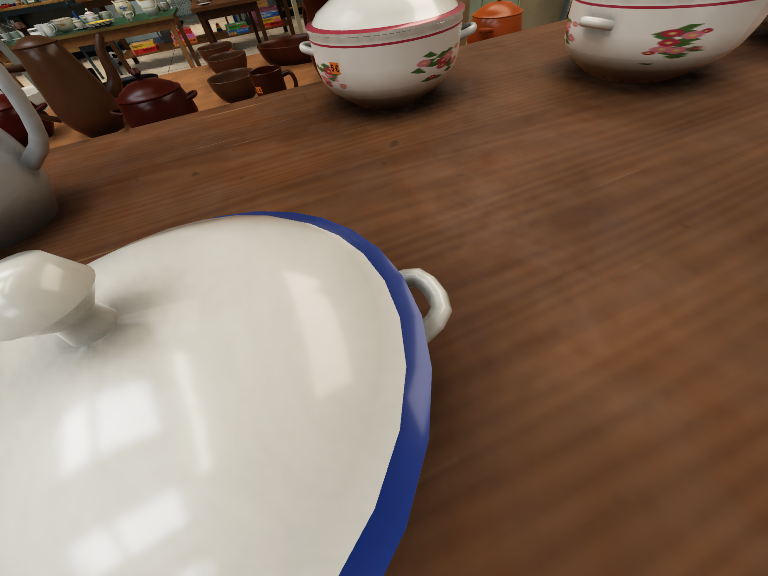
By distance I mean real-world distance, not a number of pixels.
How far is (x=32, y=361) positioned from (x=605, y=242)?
31.1 centimetres

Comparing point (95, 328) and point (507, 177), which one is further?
point (507, 177)

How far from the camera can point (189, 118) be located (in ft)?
1.630

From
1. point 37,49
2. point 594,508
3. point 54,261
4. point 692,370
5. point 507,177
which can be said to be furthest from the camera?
point 37,49

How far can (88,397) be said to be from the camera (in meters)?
0.064

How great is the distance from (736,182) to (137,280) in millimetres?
437

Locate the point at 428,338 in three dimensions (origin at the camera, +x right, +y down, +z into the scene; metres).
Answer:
(0.019, 0.022, 0.119)

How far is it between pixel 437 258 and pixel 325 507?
0.190m

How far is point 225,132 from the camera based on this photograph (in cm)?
43.9

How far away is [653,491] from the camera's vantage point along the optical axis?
126 mm

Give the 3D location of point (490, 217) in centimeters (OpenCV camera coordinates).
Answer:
(9.7, -6.4, 25.2)

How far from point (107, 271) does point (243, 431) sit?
0.079m

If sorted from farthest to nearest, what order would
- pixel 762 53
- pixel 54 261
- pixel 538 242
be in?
pixel 762 53 > pixel 538 242 > pixel 54 261

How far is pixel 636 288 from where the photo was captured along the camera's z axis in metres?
0.191

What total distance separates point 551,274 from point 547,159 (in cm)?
17.0

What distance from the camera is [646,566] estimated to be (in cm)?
11.2

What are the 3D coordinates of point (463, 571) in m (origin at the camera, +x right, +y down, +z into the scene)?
(0.033, 0.119, 0.116)

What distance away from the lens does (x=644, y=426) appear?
0.464 ft

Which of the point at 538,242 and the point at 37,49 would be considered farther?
the point at 37,49

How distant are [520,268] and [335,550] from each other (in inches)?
8.03

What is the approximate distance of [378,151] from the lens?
0.351 metres

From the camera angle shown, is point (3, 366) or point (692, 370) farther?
point (692, 370)

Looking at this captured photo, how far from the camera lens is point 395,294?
0.107m
